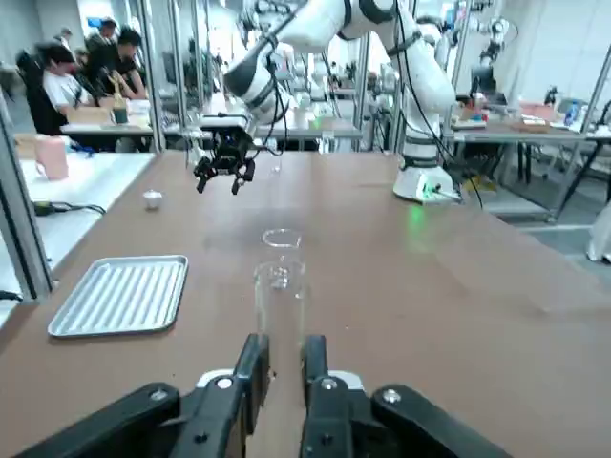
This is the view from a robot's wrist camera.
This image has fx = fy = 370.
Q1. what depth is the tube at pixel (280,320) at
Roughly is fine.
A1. 13 centimeters

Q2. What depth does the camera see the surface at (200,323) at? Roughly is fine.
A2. 64 centimeters

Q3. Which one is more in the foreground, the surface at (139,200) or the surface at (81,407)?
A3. the surface at (81,407)

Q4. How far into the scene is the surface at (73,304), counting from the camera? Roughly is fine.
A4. 67 centimeters

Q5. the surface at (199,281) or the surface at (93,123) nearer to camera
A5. the surface at (199,281)

